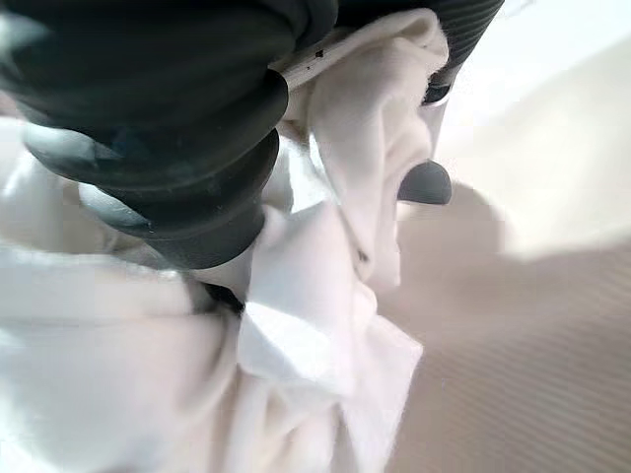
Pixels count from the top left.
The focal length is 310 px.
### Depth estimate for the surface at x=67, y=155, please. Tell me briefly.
2.1 inches.

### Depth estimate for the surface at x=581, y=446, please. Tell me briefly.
4.2 inches.

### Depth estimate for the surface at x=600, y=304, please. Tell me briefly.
3.5 inches.

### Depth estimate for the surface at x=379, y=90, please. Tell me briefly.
3.0 inches.

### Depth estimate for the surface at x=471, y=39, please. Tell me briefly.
3.4 inches.

